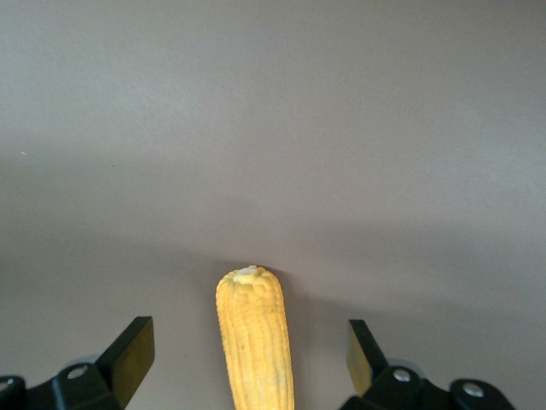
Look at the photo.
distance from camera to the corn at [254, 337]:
9.2 inches
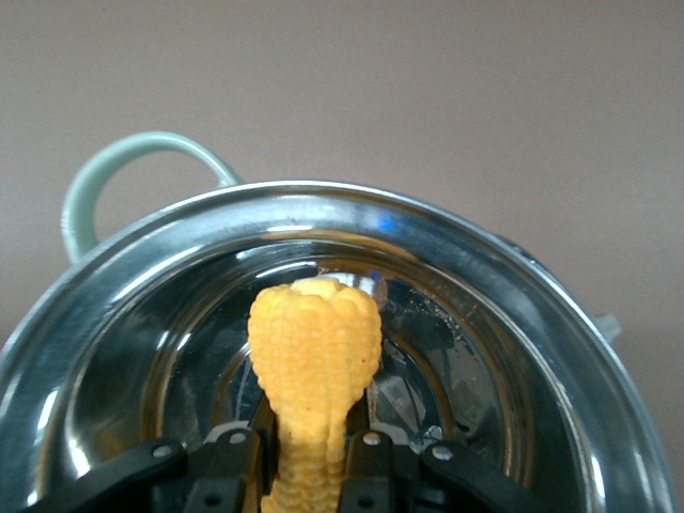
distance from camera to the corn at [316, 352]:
5.2 inches
